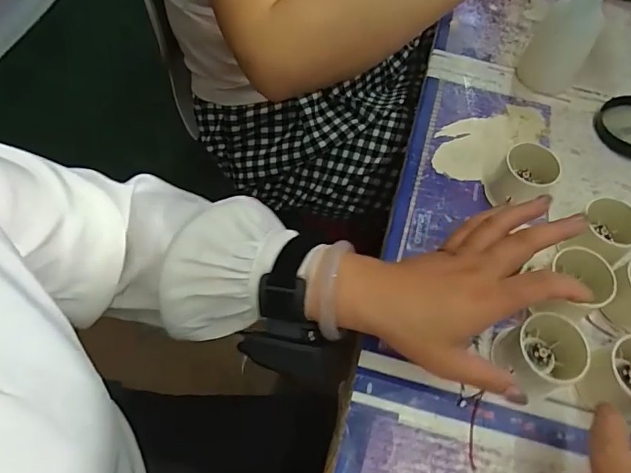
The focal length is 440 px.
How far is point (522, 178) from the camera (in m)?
0.392
